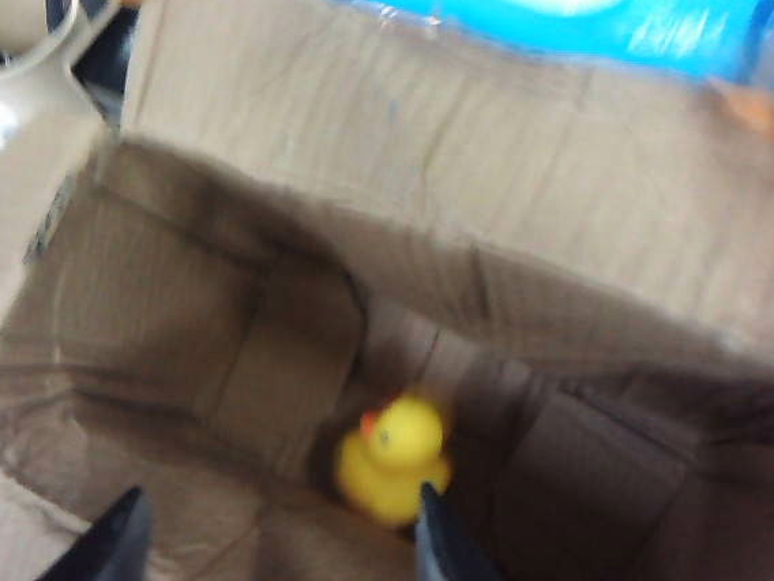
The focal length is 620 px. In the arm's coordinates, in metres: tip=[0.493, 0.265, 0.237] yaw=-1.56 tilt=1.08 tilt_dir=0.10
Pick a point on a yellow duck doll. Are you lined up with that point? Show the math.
Yellow duck doll: at (393, 460)
Spot straight below the gripper: (376, 553)
Error right in the image: about 0.003 m
Error up in the image: about 0.033 m
Image right, in the arm's axes = (cos(yaw), sin(yaw)) = (cos(-1.56), sin(-1.56)) = (0.011, -1.000)
Image up, in the arm's axes = (-sin(yaw), cos(yaw)) = (1.000, 0.011)
Move = error right * image right + error up * image up = 0.003 * (0.011, -1.000) + 0.033 * (1.000, 0.011) = (0.033, -0.003) m
New position = tip + move = (0.493, 0.265) + (0.033, -0.003) = (0.526, 0.262) m
Length of the move = sqrt(0.033^2 + (-0.003)^2) = 0.033 m
Lined up (within 0.02 m)? 0.033 >= 0.02, so no
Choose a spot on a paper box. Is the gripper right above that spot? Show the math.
Paper box: at (310, 105)
Spot straight below the gripper: (376, 553)
Error right in the image: about -0.007 m
Error up in the image: about 0.101 m
Image right, in the arm's axes = (cos(yaw), sin(yaw)) = (cos(-1.56), sin(-1.56)) = (0.011, -1.000)
Image up, in the arm's axes = (-sin(yaw), cos(yaw)) = (1.000, 0.011)
Move = error right * image right + error up * image up = -0.007 * (0.011, -1.000) + 0.101 * (1.000, 0.011) = (0.101, 0.008) m
New position = tip + move = (0.493, 0.265) + (0.101, 0.008) = (0.594, 0.273) m
Length of the move = sqrt(0.101^2 + 0.008^2) = 0.101 m
Lined up (within 0.02 m)? 0.101 >= 0.02, so no
